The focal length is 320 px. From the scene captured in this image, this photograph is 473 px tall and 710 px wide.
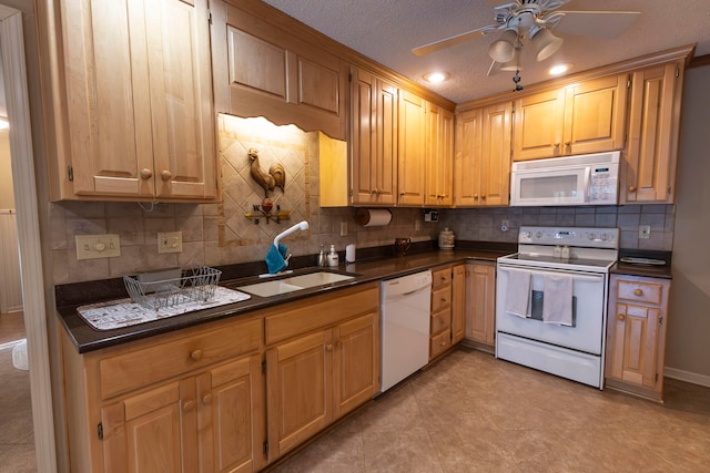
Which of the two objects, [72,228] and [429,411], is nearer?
[72,228]

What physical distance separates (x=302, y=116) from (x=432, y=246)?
226 centimetres

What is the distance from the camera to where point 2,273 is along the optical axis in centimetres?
366

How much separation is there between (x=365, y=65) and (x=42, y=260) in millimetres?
2159

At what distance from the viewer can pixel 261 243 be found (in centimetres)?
211

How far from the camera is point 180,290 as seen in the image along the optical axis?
1.59 metres

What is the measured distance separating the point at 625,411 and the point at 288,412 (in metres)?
2.18

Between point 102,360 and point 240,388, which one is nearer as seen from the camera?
point 102,360

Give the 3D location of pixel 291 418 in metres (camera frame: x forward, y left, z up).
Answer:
(1.62, 0.32, -0.92)

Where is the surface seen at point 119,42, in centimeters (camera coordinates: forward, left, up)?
(125, 92, 76)

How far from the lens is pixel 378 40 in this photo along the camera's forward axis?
2057 mm

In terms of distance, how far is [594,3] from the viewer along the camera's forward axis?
1.69 m

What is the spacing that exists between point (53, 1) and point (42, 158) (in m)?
0.60

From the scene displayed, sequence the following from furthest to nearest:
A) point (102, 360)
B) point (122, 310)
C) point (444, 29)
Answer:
1. point (444, 29)
2. point (122, 310)
3. point (102, 360)

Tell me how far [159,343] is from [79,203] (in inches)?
31.2

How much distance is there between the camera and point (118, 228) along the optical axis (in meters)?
1.53

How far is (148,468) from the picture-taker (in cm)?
117

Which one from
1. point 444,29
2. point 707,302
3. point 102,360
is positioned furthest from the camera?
point 707,302

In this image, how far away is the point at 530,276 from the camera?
260cm

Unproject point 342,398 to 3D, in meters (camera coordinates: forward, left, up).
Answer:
(1.89, 0.08, -0.96)

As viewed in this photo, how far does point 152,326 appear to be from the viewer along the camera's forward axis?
1154 mm

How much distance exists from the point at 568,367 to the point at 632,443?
0.69 metres

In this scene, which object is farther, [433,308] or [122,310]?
[433,308]
